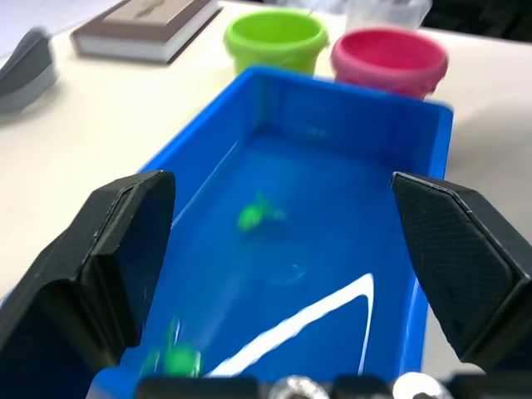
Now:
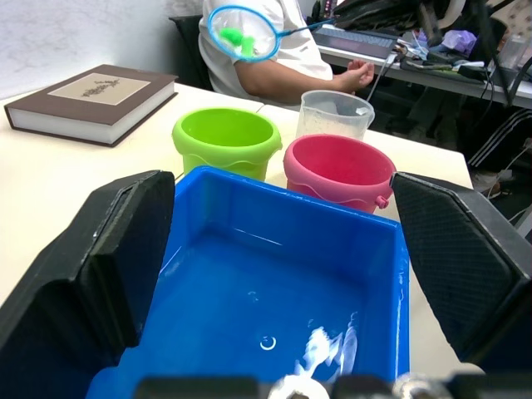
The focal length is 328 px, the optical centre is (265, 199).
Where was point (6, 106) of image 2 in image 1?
[74, 34]
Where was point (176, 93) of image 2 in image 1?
[221, 8]
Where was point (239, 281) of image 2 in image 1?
[292, 170]
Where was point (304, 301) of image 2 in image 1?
[352, 184]
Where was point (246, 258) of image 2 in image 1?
[298, 151]
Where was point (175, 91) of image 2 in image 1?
[220, 5]
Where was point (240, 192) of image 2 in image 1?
[290, 87]
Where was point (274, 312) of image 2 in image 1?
[324, 194]
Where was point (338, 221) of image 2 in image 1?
[385, 107]
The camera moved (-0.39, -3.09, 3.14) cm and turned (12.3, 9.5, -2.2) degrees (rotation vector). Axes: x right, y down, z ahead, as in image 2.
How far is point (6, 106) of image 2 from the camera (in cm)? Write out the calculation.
Match in image 1: (74, 34)
Lens distortion: too large to triangulate
Depth by eye ≈ 47.4 cm
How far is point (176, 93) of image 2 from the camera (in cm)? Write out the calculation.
Match in image 1: (221, 8)
Lens distortion: small
With the camera's turn undone = (221, 8) rotated by (-12.3, -9.5, 2.2) degrees = (176, 86)
Disparity in y = 86 - 93 = -7 px, too small to triangulate
Depth by eye ≈ 68.4 cm
